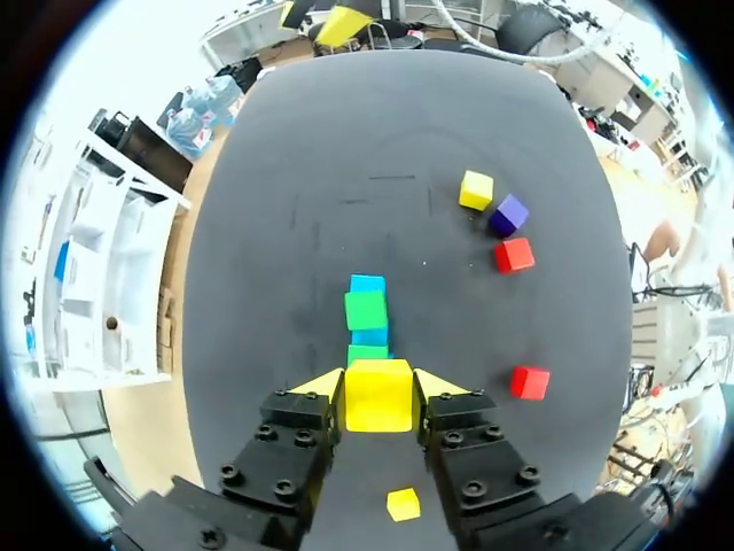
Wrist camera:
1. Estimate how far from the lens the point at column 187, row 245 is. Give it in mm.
1099 mm
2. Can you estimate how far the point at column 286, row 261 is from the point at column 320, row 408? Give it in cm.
22.2 cm
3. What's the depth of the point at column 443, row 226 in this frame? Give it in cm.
25.7 cm
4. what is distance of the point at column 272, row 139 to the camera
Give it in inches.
12.1 in
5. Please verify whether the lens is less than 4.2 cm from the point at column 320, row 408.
Nope
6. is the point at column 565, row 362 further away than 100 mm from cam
Yep
